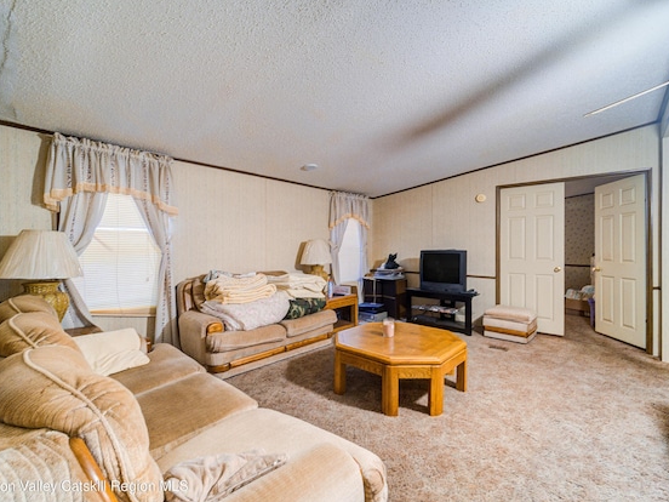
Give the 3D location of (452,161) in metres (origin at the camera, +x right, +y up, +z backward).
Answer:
(1.59, 1.19, -3.86)

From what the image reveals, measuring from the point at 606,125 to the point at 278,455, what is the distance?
4.15 m

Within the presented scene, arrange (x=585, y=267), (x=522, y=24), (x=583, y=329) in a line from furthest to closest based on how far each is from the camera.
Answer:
1. (x=585, y=267)
2. (x=583, y=329)
3. (x=522, y=24)

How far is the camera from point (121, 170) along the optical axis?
9.55ft

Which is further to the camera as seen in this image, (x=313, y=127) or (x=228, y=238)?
(x=228, y=238)

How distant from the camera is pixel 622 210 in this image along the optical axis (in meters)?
3.33

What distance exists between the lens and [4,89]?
201cm

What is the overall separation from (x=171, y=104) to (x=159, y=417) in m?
2.04

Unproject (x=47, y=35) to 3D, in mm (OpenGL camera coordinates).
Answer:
(-1414, 1068, -1571)

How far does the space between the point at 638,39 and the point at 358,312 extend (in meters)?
3.90

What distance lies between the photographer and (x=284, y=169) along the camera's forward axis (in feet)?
12.4

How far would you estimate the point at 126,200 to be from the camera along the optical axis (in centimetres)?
302

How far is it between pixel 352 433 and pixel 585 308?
5.05 meters

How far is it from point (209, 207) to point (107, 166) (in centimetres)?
98

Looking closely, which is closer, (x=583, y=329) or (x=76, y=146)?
(x=76, y=146)

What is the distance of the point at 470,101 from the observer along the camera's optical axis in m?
2.36

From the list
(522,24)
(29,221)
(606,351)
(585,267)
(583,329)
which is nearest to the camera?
(522,24)

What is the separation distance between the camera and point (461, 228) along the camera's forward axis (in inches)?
176

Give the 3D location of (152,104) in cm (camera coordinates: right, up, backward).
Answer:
(-130, 105, -223)

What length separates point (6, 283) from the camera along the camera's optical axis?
247cm

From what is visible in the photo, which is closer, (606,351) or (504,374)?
(504,374)

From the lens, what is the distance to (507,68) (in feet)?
6.45

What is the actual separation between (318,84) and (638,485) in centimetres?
289
